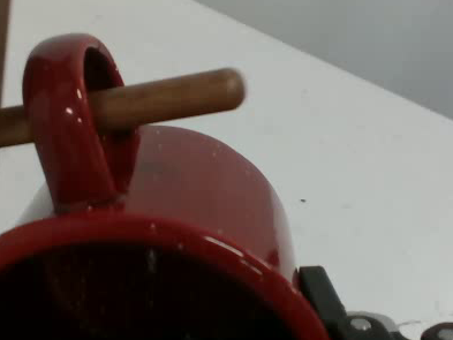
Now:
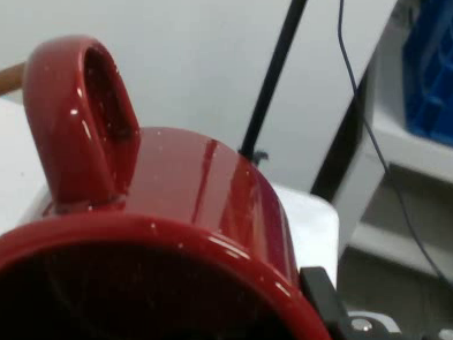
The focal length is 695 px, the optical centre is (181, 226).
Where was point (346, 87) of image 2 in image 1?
out of view
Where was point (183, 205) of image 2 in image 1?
moved
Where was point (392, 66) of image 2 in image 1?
out of view
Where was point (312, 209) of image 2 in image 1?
out of view
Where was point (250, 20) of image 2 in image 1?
out of view
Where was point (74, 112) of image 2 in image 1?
moved
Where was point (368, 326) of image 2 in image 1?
on the gripper
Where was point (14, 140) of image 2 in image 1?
[202, 47]
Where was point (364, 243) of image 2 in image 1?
out of view
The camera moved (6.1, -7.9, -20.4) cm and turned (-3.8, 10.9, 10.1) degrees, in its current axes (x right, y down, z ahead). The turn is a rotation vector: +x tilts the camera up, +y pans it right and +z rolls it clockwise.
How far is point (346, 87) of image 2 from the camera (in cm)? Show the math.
Same point in image 1: out of view, so can't triangulate
Depth ≈ 115.9 cm
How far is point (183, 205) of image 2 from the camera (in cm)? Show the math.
Same point in image 1: it moved, so can't triangulate
Depth ≈ 13.9 cm
